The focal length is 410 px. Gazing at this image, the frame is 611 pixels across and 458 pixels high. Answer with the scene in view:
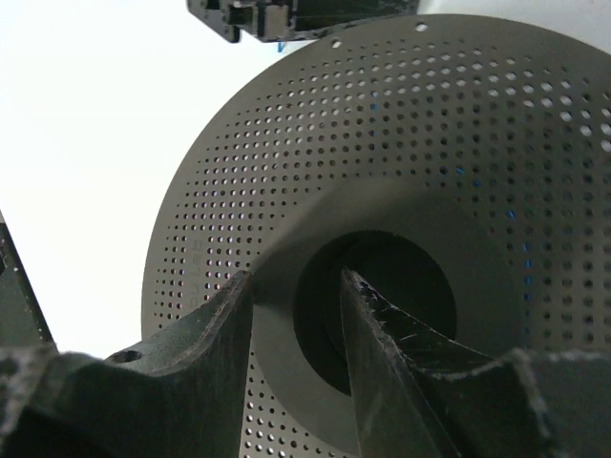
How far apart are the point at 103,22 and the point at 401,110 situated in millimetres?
285

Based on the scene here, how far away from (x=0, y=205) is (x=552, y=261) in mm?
406

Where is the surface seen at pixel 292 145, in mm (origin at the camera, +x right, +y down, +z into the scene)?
(-5, -30, 150)

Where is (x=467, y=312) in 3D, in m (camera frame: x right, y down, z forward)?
(0.044, 0.023, 0.111)

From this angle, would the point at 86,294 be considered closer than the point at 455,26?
No

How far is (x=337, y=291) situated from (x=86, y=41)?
30.6cm

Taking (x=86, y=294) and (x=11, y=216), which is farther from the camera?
(x=11, y=216)

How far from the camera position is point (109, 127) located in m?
0.296

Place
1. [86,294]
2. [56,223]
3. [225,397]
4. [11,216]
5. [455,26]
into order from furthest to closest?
[11,216]
[56,223]
[86,294]
[455,26]
[225,397]

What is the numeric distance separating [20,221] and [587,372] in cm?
39.4

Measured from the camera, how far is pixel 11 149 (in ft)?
1.142

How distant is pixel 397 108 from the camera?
0.445 feet

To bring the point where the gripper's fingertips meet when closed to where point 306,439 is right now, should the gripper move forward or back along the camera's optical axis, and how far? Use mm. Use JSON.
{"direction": "back", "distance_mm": 26}

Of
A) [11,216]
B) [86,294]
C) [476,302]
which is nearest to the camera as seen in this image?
[476,302]

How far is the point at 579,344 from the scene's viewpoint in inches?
4.10

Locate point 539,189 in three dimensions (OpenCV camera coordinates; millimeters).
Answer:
(65, -11, 114)

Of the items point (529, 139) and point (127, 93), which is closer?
point (529, 139)

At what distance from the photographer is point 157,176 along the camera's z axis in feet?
0.887

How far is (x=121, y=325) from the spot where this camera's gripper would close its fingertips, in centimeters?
17.6

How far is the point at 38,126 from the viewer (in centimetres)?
33.5

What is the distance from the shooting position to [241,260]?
15.0cm

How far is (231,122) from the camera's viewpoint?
164mm

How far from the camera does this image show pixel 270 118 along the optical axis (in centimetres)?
15.6

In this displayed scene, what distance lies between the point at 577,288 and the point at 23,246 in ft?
1.219

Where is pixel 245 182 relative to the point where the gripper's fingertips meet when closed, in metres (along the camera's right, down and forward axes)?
(-0.020, -0.035, 0.007)

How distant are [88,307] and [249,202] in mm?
198

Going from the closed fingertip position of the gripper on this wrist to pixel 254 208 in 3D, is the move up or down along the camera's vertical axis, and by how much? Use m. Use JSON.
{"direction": "up", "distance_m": 0.025}
